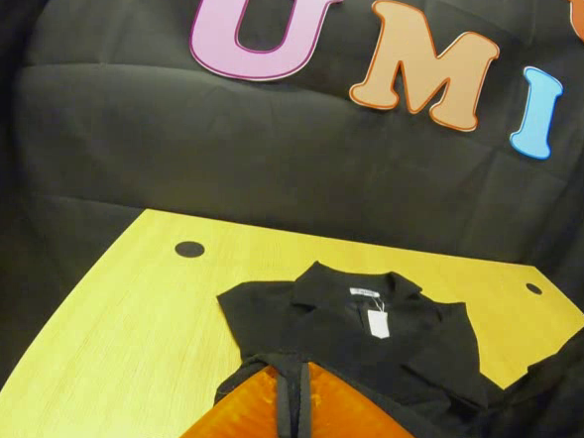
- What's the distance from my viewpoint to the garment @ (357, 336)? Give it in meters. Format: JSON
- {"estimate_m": 0.359}
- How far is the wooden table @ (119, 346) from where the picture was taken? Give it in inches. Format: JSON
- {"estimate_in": 11.1}
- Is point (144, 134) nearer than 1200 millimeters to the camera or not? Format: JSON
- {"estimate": true}
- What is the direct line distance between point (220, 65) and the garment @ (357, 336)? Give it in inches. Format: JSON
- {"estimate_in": 23.3}
